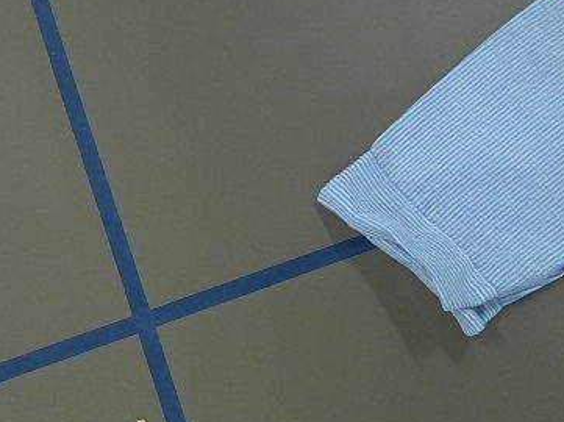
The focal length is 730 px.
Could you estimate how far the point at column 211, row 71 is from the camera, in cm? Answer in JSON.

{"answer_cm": 42.0}

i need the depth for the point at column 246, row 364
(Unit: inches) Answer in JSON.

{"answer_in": 15.4}

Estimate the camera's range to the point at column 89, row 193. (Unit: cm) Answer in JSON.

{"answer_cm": 40.4}

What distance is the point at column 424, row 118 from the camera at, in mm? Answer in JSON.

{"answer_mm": 419}

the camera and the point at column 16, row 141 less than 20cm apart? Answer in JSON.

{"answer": false}

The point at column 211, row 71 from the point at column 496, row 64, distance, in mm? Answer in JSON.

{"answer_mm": 166}

